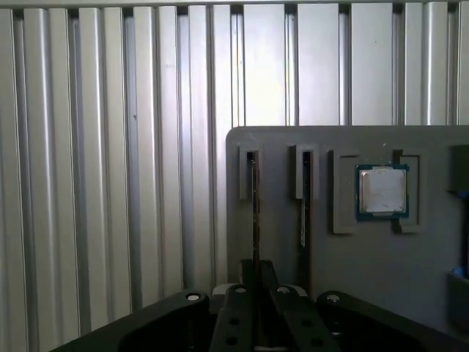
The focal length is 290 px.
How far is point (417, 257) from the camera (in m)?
0.21
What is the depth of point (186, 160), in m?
0.21
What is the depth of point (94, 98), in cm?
21.0
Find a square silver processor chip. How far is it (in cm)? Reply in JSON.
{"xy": [383, 183], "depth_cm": 19.3}
